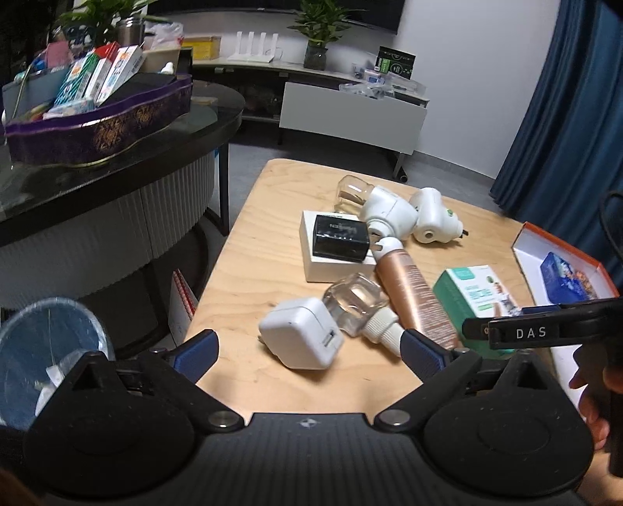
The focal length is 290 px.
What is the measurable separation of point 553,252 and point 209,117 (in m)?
0.610

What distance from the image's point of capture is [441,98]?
135.5cm

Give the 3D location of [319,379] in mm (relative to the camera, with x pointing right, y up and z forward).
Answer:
(7, -81, 203)

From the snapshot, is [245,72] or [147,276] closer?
[147,276]

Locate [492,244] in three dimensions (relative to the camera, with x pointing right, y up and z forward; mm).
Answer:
(281, 38, 388)

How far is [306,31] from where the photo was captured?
3.315 ft

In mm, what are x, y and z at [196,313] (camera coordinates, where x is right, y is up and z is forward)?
(-94, -37, 227)

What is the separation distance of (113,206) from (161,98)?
0.520 feet

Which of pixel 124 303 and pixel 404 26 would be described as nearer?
pixel 124 303

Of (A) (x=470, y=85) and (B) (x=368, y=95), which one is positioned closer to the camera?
(B) (x=368, y=95)

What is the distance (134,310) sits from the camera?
481 millimetres

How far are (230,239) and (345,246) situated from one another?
0.124 meters

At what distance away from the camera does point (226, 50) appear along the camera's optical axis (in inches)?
48.13

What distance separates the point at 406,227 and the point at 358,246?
8.6 cm

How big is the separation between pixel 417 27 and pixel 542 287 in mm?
1529

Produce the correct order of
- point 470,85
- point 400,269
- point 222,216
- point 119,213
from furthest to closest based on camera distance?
point 470,85 > point 222,216 > point 119,213 > point 400,269

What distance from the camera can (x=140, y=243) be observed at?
405mm

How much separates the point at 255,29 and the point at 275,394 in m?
1.667

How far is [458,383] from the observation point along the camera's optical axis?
73 millimetres

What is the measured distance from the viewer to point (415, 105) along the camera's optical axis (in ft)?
3.335

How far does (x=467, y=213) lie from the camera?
0.441m

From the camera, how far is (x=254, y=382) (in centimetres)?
19.4

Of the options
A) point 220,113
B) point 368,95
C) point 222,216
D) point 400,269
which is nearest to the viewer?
point 400,269
